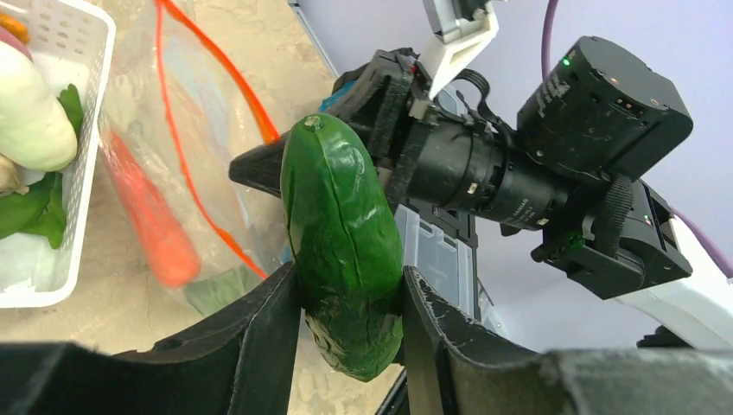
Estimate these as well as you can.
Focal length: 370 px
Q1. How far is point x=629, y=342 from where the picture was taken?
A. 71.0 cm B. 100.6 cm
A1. A

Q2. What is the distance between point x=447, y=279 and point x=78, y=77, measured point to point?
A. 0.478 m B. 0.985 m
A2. A

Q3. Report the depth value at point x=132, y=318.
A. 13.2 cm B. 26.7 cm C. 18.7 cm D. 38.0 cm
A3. D

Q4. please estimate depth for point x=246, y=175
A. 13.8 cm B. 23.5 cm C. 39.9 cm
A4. B

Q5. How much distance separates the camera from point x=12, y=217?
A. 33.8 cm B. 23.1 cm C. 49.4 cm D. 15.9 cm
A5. A

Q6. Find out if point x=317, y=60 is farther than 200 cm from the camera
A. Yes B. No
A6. B

